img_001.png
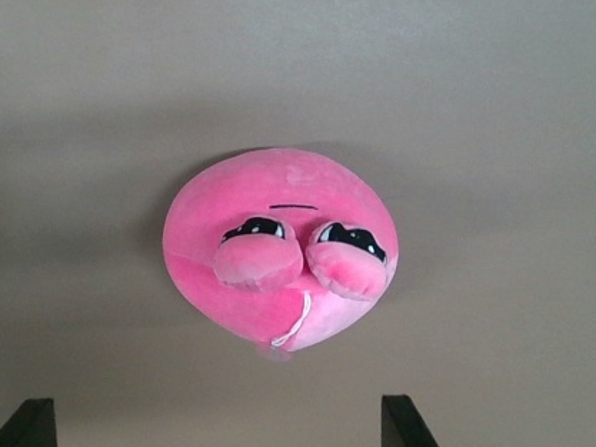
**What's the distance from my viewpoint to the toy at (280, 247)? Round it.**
Depth: 13 inches.

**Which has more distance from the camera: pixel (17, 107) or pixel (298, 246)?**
That would be pixel (17, 107).

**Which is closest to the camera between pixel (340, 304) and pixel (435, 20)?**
Pixel (340, 304).

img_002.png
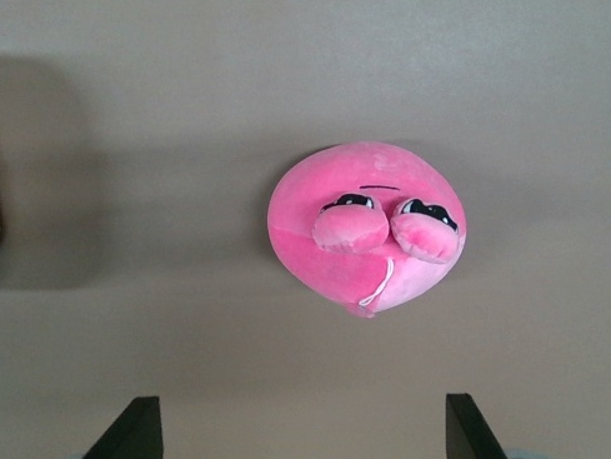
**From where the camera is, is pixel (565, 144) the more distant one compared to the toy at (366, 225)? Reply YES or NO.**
YES

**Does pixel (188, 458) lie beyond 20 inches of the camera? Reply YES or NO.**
YES

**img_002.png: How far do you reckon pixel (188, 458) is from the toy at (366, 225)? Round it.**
About 18 inches.

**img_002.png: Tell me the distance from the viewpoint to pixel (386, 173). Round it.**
16 inches or so.

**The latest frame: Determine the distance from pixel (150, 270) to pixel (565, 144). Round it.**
roughly 19 inches

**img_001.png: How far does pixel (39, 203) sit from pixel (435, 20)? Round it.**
Somewhere around 15 inches.

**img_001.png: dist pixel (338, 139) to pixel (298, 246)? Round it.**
The distance is about 7 inches.

